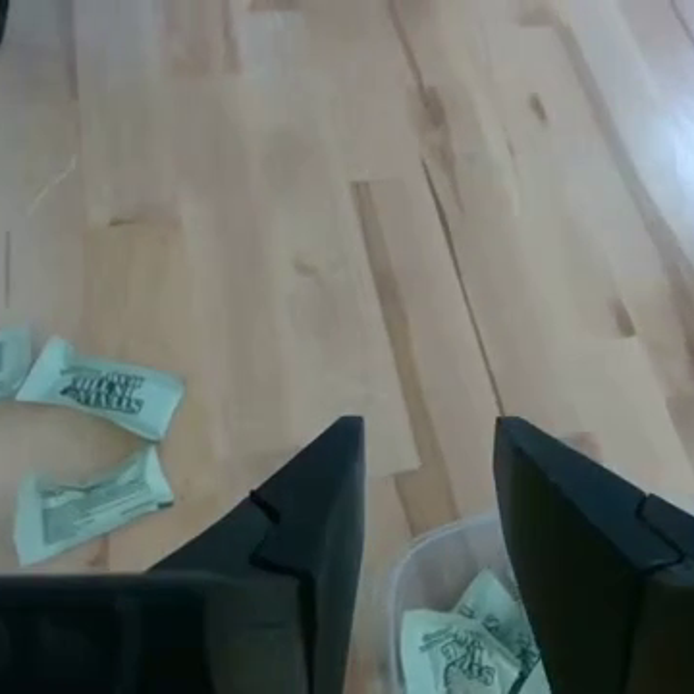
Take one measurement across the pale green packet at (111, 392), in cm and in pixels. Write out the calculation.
Physical size ≈ 6.0 cm
Opposite edges: (34, 367), (173, 413)
Size in pixels = sqrt((173 - 34)^2 + (413 - 367)^2) = 146 px
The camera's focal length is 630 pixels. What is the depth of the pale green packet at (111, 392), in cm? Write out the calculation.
Distance = focal length * physical size / size in pixels = 630 * 6.0 / 146 = 25.9 cm
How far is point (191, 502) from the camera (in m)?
0.256
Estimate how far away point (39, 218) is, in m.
0.293
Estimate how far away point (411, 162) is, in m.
0.346
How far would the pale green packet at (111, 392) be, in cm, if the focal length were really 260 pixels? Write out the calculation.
Distance = focal length * physical size / size in pixels = 260 * 6.0 / 146 = 10.7 cm
